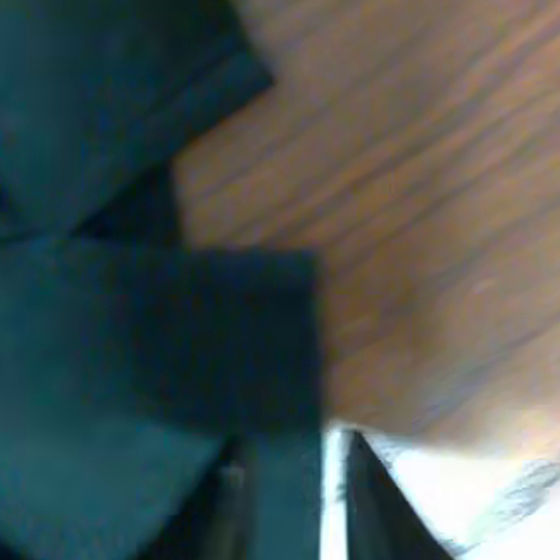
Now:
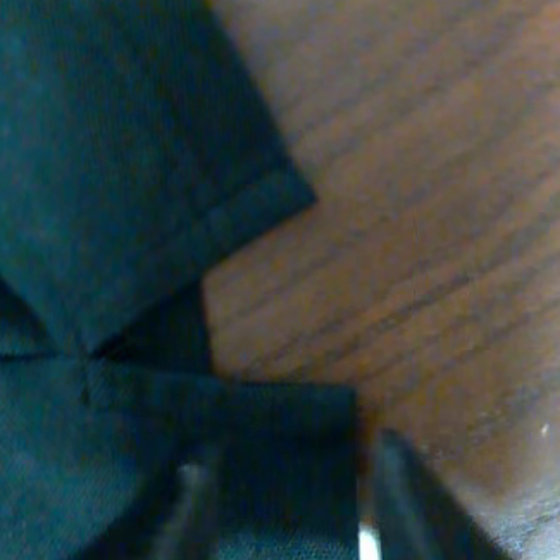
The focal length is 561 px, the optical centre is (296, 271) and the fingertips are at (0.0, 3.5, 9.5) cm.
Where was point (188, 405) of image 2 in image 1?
[160, 276]
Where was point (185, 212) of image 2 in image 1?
[153, 96]
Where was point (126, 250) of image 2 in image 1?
[99, 134]
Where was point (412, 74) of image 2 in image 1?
out of view
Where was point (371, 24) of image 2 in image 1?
out of view
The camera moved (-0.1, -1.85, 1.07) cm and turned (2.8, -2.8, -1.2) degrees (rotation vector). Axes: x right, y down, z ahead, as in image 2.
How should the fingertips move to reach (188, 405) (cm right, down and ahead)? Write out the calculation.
Same point in image 1: (160, 276)
Lens distortion: small
Corrected for the turn = (160, 276) rotated by (-2.8, 2.8, 1.2) degrees = (188, 301)
Shift in y = 301 − 405 = -104 px
Pixels from centre = 301 − 271 = 30 px
Depth = (focal length × move down − pixels from centre × move ahead) ÷ shift = (561 × (-1.85) − 30 × 1.07) ÷ (-104) = (-1037.85 − 32.1) ÷ (-104) = -1069.95 ÷ (-104) = 10.3 cm
Right of the camera = (x − centre x) × depth ÷ focal length = (188 − 296) × 10.3 ÷ 561 = -2.0 cm
Down from the camera = (y − centre y) × depth ÷ focal length = (405 − 271) × 10.3 ÷ 561 = 2.5 cm
From the fingertips = (right, down, depth) − fingertips = (-2.0, 2.5, 10.3) − (0.0, 3.5, 9.5) = (-2.0, -1.0, 0.8) cm
If I closed now, would that point be between the fingertips? maybe
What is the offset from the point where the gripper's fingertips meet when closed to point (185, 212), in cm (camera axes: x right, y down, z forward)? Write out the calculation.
Same point in image 1: (153, 96)
Lens distortion: small
Corrected for the turn = (153, 96) rotated by (-2.8, 2.8, 1.2) degrees = (187, 125)
Shift in y = 125 − 212 = -87 px
Pixels from centre = 125 − 271 = -146 px
Depth = (focal length × move down − pixels from centre × move ahead) ÷ shift = (561 × (-1.85) − (-146) × 1.07) ÷ (-87) = (-1037.85 − (-156.22)) ÷ (-87) = -881.63 ÷ (-87) = 10.1 cm
Right of the camera = (x − centre x) × depth ÷ focal length = (185 − 296) × 10.1 ÷ 561 = -2.0 cm
Down from the camera = (y − centre y) × depth ÷ focal length = (212 − 271) × 10.1 ÷ 561 = -1.1 cm
From the fingertips = (right, down, depth) − fingertips = (-2.0, -1.1, 10.1) − (0.0, 3.5, 9.5) = (-2.0, -4.6, 0.6) cm
If I closed now, would that point be between the fingertips? no
